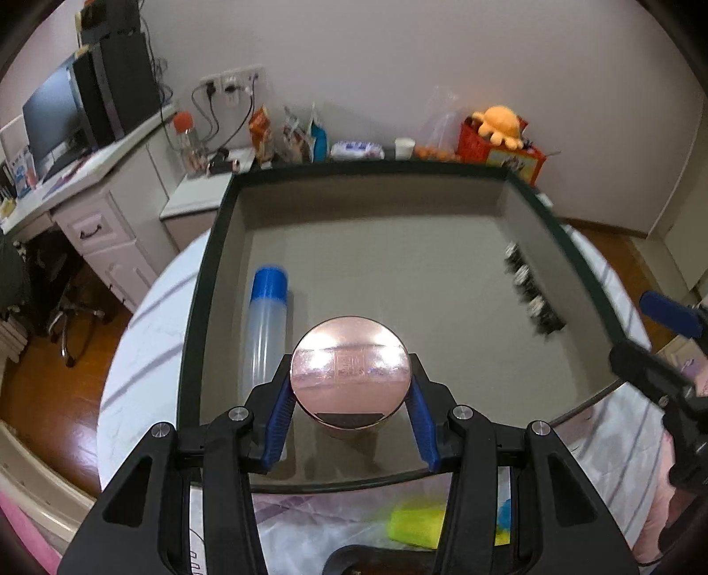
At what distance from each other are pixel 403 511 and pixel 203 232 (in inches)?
36.50

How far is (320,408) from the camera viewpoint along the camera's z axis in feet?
0.281

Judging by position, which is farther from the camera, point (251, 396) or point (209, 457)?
point (251, 396)

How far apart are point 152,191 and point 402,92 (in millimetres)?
946

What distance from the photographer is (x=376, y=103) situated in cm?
84.1

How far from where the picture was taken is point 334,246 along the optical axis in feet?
0.749

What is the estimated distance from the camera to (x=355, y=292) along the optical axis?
0.662ft

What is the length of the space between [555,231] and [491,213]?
0.086 meters

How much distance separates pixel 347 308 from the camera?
193 mm

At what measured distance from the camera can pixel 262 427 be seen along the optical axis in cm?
7.1

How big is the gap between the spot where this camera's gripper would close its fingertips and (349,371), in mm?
39

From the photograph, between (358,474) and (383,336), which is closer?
(383,336)

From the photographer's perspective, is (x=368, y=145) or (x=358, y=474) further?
(x=368, y=145)

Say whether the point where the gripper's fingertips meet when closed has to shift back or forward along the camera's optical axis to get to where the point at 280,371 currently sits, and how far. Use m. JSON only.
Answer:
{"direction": "back", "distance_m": 0.032}

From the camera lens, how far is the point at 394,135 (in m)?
0.947

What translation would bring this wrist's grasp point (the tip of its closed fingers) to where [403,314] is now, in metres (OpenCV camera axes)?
(0.040, -0.018, 0.060)

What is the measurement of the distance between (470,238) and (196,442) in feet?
0.844

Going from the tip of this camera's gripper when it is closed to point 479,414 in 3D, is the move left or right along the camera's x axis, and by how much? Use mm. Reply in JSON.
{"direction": "right", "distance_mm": 41}

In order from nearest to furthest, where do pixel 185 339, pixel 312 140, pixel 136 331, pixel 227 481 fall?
pixel 227 481
pixel 185 339
pixel 136 331
pixel 312 140

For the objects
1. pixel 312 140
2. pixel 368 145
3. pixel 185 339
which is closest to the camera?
pixel 185 339

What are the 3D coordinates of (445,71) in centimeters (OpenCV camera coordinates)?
(36.6, -82.0, 72.1)

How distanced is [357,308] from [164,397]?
0.155 m

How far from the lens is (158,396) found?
0.149m

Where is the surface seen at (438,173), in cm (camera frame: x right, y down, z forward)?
(8.8, -11.3, 23.4)

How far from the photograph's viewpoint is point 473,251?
22.8 centimetres

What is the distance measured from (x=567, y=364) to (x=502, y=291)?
8.7cm

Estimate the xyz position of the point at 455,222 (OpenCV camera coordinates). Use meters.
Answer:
(0.107, -0.068, 0.250)
